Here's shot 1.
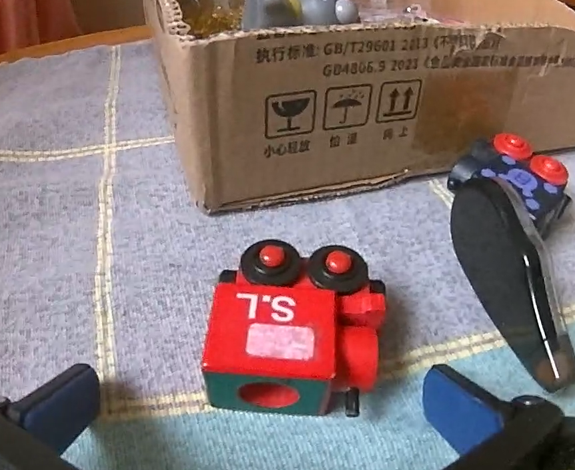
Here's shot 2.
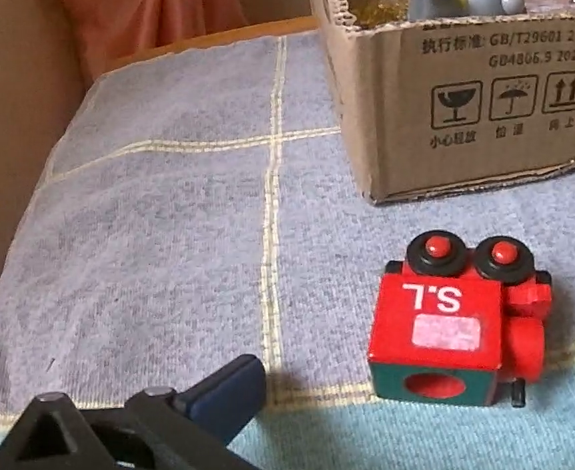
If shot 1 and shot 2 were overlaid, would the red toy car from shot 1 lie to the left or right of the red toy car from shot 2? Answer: left
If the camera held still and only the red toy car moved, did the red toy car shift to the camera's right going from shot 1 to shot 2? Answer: yes
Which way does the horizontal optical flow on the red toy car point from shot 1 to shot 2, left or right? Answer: right
